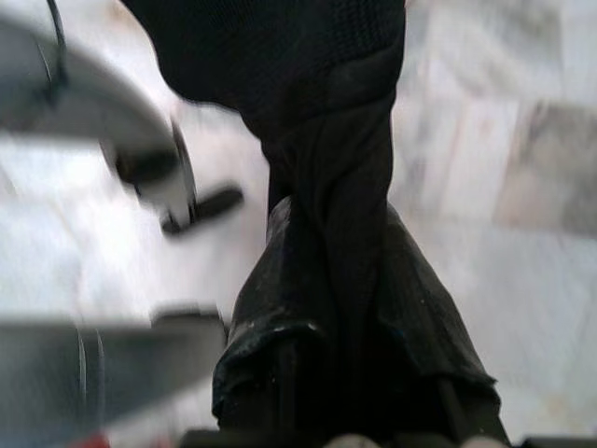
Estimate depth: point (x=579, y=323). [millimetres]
696 mm
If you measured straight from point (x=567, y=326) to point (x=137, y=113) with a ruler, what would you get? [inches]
31.4 in
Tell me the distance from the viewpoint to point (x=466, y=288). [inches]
28.7 in
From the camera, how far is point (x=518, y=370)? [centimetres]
68.9 cm
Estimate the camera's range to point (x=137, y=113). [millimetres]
360 mm
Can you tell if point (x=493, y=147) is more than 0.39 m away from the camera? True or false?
true
